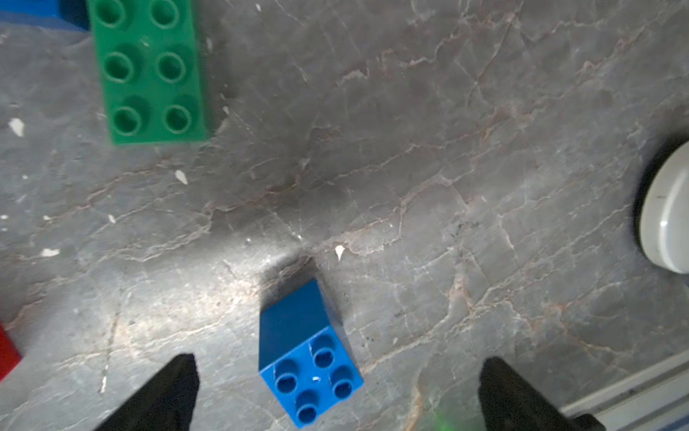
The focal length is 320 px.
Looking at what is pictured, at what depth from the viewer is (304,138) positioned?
0.14 m

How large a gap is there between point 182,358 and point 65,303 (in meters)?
0.09

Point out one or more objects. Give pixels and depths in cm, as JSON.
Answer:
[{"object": "long green brick", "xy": [147, 38], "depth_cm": 10.5}, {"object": "loose blue brick", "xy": [310, 358], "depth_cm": 13.0}]

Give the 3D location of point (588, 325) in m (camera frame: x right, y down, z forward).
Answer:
(0.162, 0.067, 0.217)

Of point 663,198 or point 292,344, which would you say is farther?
point 663,198

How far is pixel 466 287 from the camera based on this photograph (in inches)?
7.33

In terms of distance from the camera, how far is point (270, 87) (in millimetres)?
135

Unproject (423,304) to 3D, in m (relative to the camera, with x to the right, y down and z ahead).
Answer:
(0.044, 0.046, 0.182)

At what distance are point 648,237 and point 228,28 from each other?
25.7 cm

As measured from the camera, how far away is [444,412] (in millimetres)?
206

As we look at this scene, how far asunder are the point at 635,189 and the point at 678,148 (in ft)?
0.10

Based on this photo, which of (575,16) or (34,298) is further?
(575,16)

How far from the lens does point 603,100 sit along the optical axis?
0.18m

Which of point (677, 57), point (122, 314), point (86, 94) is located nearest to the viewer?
point (86, 94)

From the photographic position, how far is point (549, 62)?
0.16 meters

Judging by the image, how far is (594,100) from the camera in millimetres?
175

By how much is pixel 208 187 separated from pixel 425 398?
6.59 inches

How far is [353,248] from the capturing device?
16.4 centimetres
